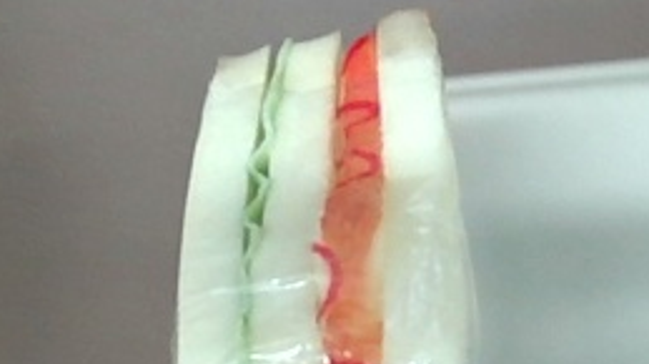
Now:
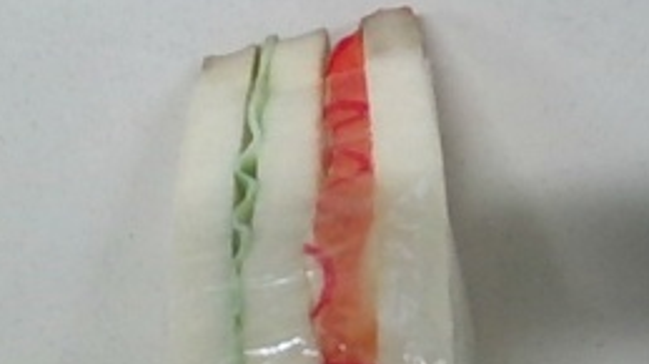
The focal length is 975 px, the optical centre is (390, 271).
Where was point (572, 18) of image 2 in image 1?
out of view
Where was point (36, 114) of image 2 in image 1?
[596, 268]
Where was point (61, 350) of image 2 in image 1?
out of view
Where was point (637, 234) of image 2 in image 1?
out of view
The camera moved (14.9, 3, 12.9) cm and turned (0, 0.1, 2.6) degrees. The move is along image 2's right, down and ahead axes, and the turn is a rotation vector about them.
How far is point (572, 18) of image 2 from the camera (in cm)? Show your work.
Same point in image 1: out of view, so can't triangulate
Estimated depth ≈ 20.1 cm
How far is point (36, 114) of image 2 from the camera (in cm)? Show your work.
Same point in image 1: (596, 268)
Lens distortion: small
Without the rotation = (596, 268) rotated by (0, -0.1, -2.6) degrees = (594, 259)
Shift in x = 594 - 36 = 558 px
Pixels from centre = 594 - 390 = 204 px
Depth = (focal length * move right - pixels from centre * move ahead) / shift = (975 * 14.9 - 204 * 12.9) / 558 = (14527.5 - 2631.6) / 558 = 11895.9 / 558 = 21.3 cm
